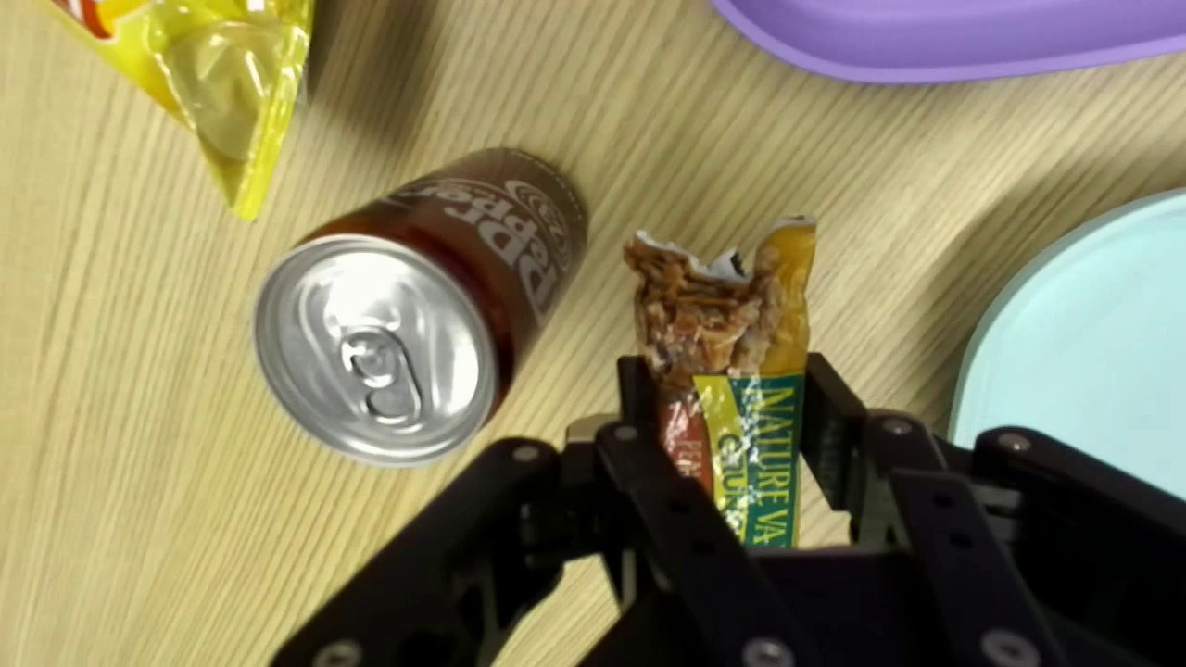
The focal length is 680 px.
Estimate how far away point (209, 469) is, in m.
0.301
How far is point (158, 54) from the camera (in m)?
0.168
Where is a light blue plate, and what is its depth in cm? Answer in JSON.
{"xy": [1072, 373], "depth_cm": 22.2}
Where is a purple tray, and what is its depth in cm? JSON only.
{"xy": [858, 40], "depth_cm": 18.6}
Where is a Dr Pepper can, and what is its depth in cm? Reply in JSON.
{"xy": [410, 297], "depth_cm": 13.7}
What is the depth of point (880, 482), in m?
0.111
